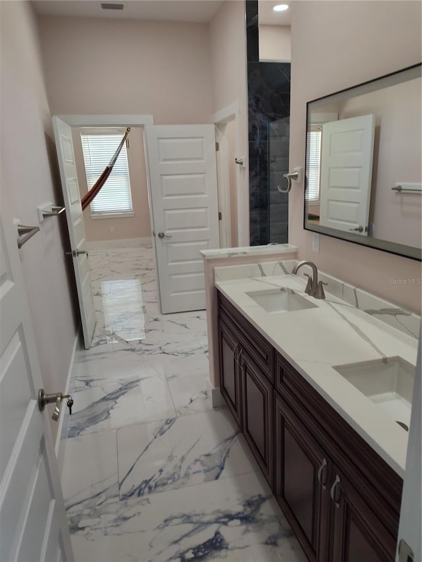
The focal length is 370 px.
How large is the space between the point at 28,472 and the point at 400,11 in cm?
190

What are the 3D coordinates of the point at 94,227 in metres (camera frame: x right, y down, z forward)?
(-2.43, -1.11, 7.79)

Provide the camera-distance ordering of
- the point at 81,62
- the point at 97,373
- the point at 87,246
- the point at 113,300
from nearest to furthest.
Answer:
the point at 97,373 < the point at 81,62 < the point at 113,300 < the point at 87,246

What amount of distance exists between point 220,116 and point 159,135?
643 mm

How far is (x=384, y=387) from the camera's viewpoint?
130 cm

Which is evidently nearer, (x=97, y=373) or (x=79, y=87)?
(x=97, y=373)

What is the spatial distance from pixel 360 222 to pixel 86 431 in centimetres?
201

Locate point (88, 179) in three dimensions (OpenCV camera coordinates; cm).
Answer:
(-244, -203, 746)

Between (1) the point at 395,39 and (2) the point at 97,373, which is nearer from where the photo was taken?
(1) the point at 395,39

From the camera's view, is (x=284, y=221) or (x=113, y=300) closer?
(x=284, y=221)

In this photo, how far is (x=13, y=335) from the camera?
0.93 m

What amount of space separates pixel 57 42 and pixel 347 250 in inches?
134

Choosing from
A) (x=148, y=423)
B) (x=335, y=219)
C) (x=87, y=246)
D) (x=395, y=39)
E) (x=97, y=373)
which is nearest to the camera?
(x=395, y=39)

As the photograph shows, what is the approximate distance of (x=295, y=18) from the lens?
209 centimetres

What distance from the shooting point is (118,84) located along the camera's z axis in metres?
3.74

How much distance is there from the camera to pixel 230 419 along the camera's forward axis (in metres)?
2.40

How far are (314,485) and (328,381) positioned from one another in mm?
395

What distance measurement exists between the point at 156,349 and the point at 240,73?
2495mm

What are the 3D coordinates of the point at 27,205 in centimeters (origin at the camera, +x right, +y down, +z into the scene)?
(-101, -42, 205)

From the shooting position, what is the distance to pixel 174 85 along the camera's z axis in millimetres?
3895

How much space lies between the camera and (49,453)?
116cm

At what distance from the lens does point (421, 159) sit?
129 cm

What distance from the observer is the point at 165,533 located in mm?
1657
